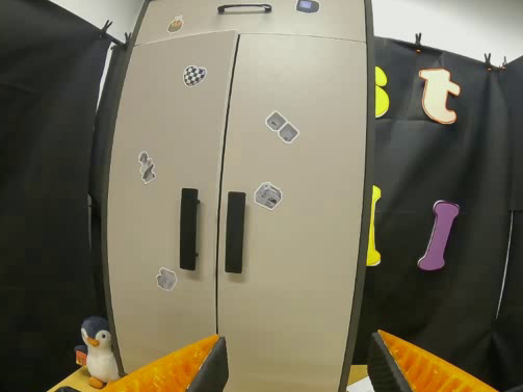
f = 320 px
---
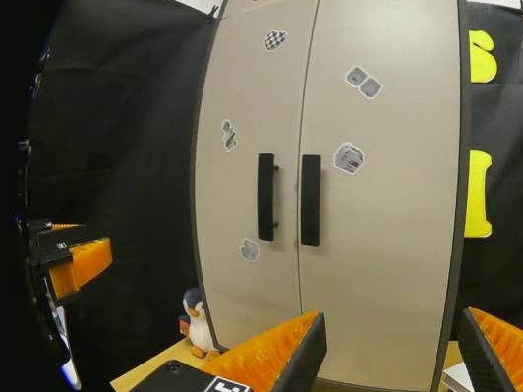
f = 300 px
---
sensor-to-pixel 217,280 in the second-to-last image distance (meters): 0.536
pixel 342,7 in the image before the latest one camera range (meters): 0.541
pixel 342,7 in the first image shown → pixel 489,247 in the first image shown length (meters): 1.070
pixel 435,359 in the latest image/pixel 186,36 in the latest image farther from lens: pixel 186,36 in the latest image
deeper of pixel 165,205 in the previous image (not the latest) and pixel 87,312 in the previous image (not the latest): pixel 87,312 in the previous image (not the latest)
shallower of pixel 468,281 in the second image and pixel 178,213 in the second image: pixel 468,281 in the second image
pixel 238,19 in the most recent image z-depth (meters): 0.559
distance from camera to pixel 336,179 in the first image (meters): 0.518
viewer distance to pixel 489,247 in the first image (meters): 0.955
